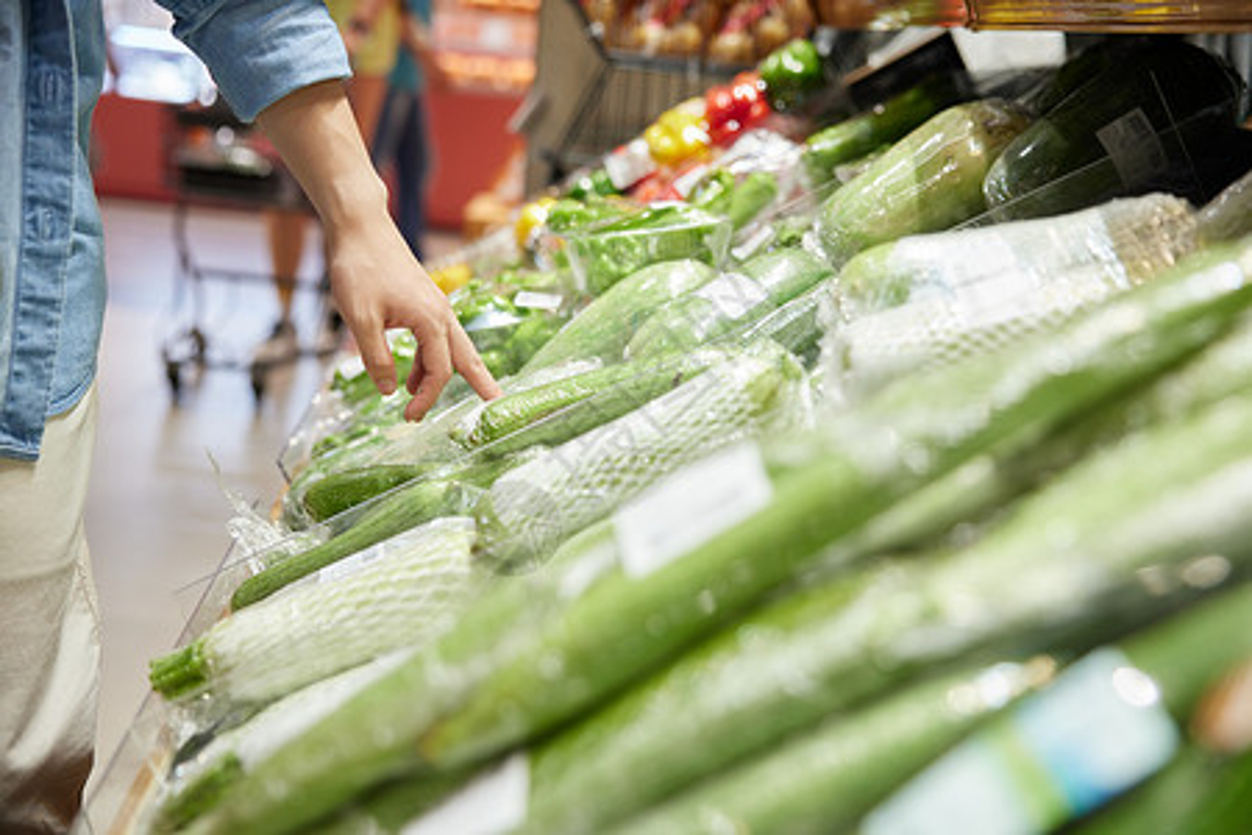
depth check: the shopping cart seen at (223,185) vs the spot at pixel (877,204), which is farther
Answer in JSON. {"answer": "shopping cart seen at (223,185)"}
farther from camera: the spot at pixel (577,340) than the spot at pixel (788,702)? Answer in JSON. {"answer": true}
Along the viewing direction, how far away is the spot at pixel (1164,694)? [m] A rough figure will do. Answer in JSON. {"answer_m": 1.0}
